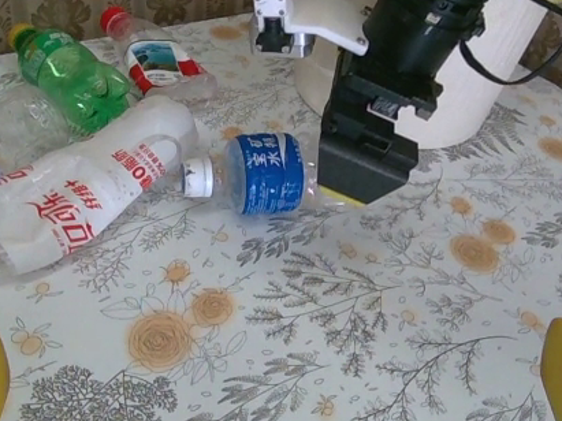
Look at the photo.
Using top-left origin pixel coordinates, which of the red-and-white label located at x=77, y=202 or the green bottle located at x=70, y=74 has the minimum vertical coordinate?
the green bottle

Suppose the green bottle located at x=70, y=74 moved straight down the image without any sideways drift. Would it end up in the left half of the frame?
yes

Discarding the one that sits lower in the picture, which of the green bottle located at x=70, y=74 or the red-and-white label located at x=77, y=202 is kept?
the green bottle

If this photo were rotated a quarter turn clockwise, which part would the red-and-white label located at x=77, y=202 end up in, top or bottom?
top

